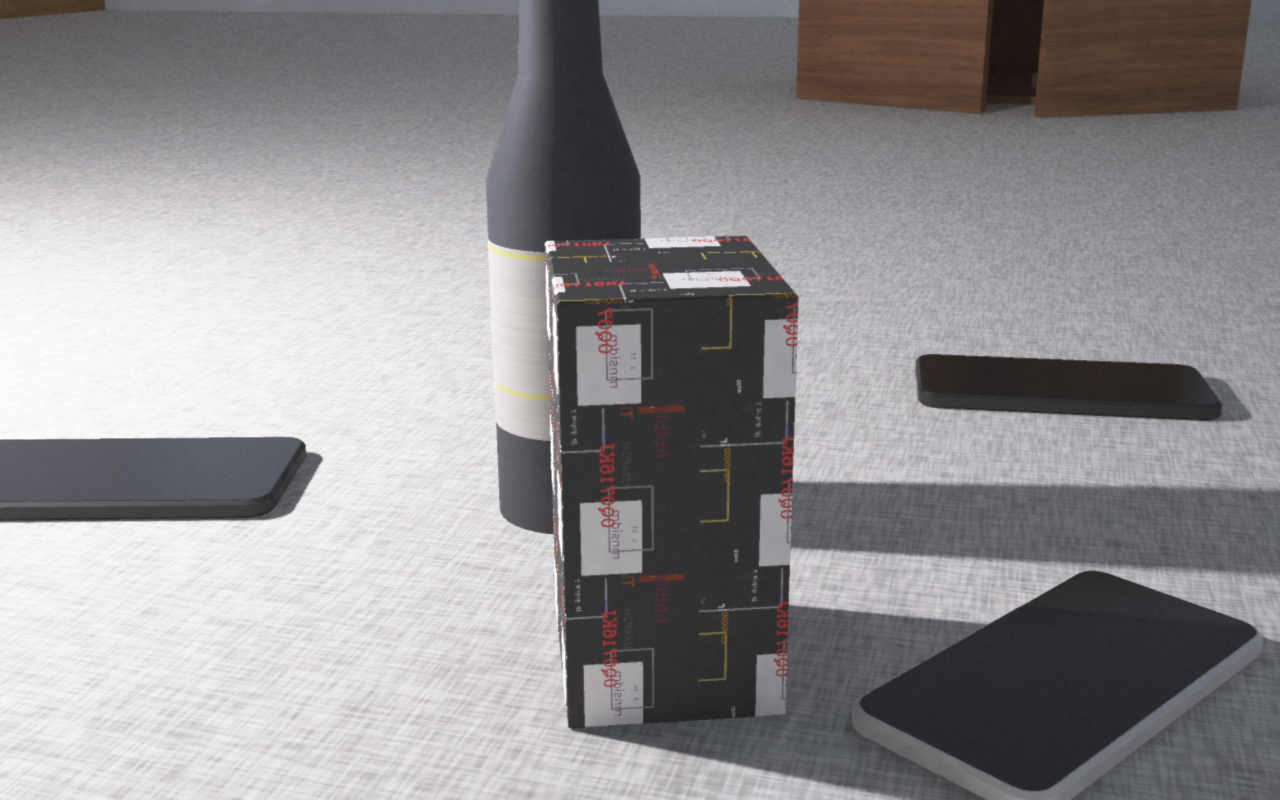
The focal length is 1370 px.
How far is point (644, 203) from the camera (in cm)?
121.1
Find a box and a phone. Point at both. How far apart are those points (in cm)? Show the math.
Box: at (671, 477), depth: about 39.1 cm
Phone: at (1065, 387), depth: about 69.4 cm
Offset across the image: about 20.8 cm
Depth offset = 69.4 - 39.1 = 30.3 cm
Distance = sqrt(offset across the image^2 + depth offset^2) = sqrt(20.8^2 + 30.3^2) = 36.8 cm
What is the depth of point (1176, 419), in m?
0.672
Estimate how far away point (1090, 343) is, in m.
0.796
